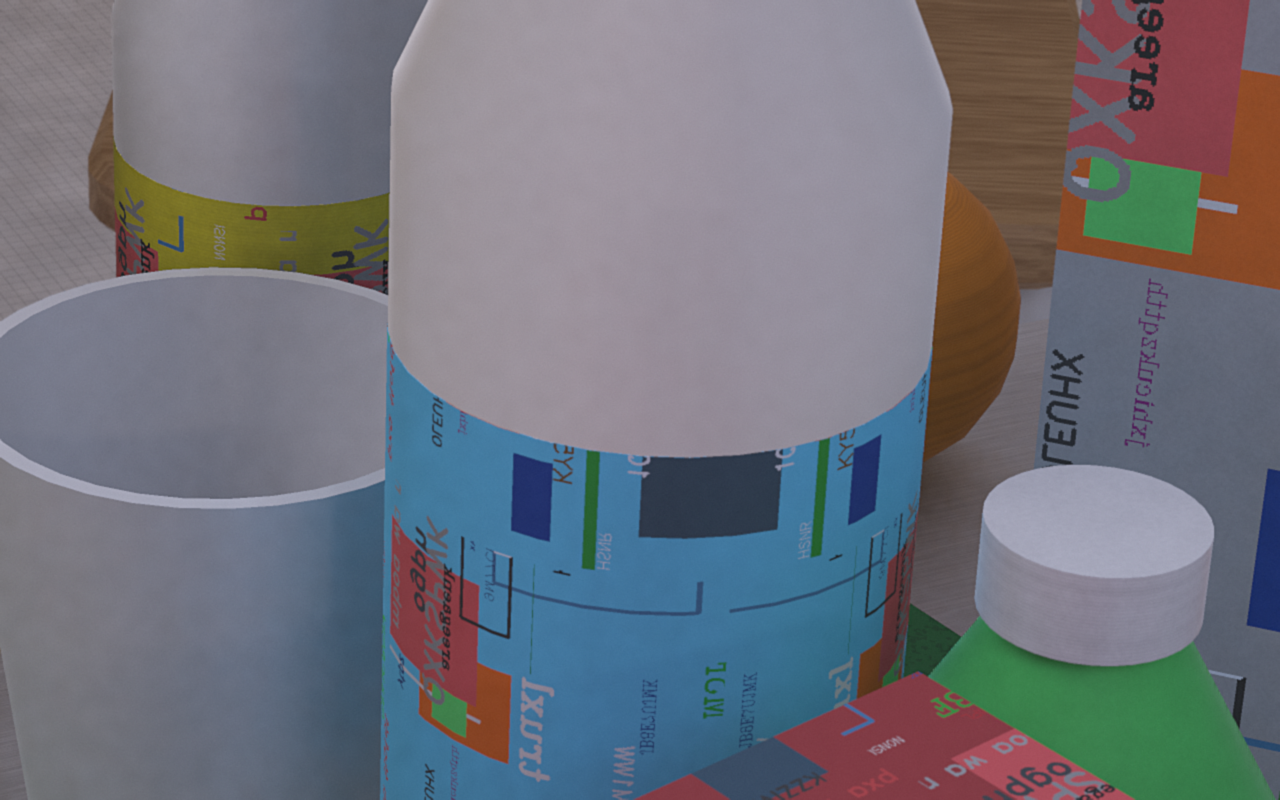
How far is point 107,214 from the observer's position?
1.610 metres

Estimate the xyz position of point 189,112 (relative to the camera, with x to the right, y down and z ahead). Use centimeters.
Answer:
(-7.6, -4.8, 64.5)

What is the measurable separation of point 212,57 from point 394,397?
131 millimetres

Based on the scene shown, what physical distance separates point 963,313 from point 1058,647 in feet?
0.965

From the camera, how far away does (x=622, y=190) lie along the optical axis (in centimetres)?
48.6

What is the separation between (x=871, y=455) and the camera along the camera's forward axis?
0.517 m

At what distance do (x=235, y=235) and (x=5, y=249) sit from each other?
197.5 cm

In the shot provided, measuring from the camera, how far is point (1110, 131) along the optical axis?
1.917 ft

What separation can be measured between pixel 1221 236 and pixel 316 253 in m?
0.160

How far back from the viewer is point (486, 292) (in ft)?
1.642

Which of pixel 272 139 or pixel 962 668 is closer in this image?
pixel 962 668

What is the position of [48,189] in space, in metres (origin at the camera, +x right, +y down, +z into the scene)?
(-0.414, -0.147, 2.681)

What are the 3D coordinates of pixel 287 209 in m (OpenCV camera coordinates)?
(-0.060, -0.032, 0.650)

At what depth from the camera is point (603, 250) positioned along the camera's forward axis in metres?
0.490

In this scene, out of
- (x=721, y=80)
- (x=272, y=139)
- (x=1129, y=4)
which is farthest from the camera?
(x=272, y=139)

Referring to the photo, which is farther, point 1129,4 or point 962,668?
point 1129,4

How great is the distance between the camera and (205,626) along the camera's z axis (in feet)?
1.933

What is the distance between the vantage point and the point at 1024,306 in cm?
161.9

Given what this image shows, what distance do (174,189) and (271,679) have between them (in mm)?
100

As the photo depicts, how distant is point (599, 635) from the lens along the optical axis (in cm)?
51.6

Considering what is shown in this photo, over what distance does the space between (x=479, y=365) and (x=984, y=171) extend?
1.153m

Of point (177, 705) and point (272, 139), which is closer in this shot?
point (177, 705)

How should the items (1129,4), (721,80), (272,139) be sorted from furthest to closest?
(272,139)
(1129,4)
(721,80)
